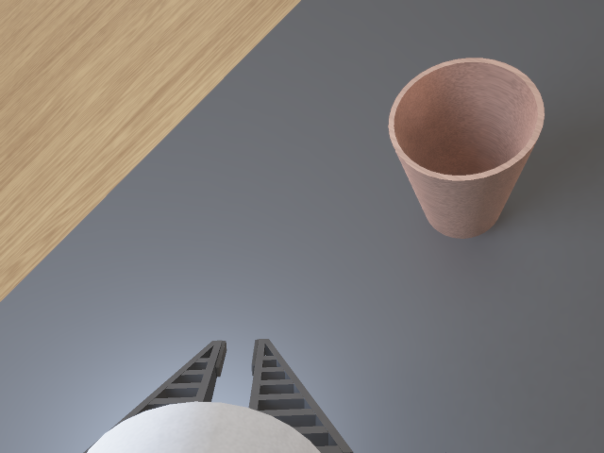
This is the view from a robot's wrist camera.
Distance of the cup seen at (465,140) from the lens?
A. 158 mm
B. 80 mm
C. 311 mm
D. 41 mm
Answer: C
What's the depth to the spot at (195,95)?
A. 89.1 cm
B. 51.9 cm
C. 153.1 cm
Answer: C
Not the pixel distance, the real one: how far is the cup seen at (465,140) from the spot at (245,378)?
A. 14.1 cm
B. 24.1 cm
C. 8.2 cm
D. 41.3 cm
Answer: B
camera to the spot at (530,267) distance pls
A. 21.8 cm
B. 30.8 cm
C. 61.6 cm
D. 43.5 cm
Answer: B
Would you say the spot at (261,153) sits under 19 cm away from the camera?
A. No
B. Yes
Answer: A
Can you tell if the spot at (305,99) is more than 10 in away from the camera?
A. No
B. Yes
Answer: B
